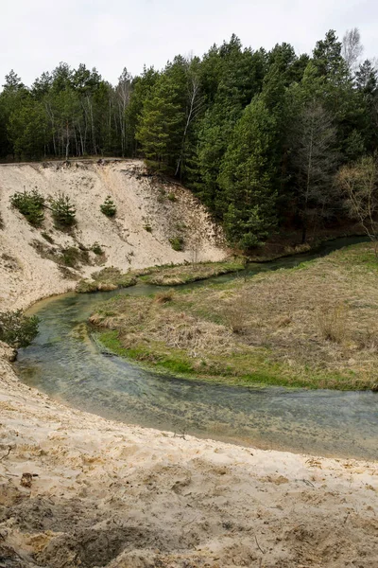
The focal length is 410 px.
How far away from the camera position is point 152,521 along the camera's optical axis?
17.6 feet

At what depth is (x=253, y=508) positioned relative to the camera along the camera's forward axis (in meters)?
5.98

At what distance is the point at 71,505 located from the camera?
18.0 feet

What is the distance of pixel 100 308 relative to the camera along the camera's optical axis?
2327 centimetres

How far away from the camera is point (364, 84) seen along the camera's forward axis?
57.4 metres

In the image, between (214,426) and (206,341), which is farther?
(206,341)

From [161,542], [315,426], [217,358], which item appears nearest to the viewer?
[161,542]

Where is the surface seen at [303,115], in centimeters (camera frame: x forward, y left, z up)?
(4122, -1147, 1675)

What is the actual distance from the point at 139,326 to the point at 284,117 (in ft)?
103

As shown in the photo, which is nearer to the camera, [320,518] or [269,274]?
[320,518]

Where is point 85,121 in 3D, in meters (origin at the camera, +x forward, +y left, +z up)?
(54.38, 13.63, 21.35)

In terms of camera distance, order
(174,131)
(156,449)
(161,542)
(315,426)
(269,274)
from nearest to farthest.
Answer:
(161,542)
(156,449)
(315,426)
(269,274)
(174,131)

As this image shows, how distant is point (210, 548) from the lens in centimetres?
478

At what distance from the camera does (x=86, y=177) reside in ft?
140

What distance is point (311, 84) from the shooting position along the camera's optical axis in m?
44.5

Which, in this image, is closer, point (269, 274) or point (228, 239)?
point (269, 274)

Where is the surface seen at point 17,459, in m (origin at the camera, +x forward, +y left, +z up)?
(6.82, 2.83, -2.90)

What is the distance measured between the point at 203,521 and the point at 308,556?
141cm

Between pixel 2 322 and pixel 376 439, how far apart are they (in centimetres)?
1543

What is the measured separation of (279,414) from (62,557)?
941cm

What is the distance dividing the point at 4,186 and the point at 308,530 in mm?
37908

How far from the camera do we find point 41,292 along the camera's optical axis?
1059 inches

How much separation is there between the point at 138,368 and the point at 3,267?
16.3 meters
